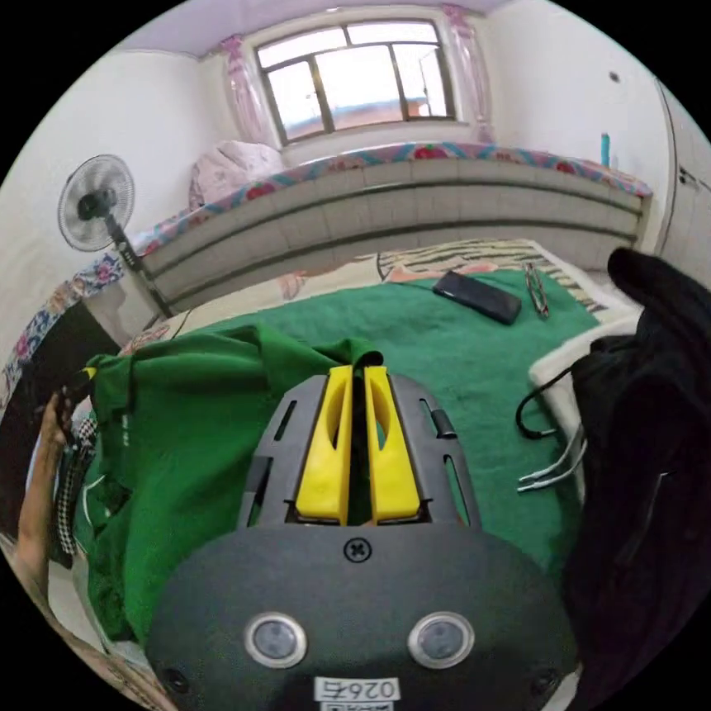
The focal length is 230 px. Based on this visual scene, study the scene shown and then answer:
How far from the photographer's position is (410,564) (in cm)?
3.7

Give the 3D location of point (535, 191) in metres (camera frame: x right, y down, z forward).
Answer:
(1.074, -1.027, 0.950)

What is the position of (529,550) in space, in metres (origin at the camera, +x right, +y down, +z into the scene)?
(0.204, 0.226, 0.161)

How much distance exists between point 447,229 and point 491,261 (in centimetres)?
76.4

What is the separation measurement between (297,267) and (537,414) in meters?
1.377

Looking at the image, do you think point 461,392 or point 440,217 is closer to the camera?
point 461,392

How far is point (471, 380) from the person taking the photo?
13.49 inches

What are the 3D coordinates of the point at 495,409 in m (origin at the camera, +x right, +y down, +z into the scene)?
(0.206, 0.077, 0.299)

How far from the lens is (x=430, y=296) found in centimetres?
50.1

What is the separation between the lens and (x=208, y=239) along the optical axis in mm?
1172

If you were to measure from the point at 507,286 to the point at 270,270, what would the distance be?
1301mm

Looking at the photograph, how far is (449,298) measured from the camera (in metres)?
0.480

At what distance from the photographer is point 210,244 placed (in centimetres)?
119.8

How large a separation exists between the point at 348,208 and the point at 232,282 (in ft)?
2.840

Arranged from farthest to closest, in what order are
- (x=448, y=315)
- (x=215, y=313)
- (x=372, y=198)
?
1. (x=372, y=198)
2. (x=215, y=313)
3. (x=448, y=315)

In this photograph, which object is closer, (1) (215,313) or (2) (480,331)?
(2) (480,331)

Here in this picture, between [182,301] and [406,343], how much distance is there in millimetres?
1730

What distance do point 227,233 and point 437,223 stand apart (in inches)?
47.92

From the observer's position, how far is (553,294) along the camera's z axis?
415mm

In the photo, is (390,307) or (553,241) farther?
(553,241)

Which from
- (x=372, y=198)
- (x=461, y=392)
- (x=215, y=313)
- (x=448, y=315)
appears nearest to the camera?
(x=461, y=392)

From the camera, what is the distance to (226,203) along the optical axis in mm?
1044

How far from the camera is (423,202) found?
3.560 feet
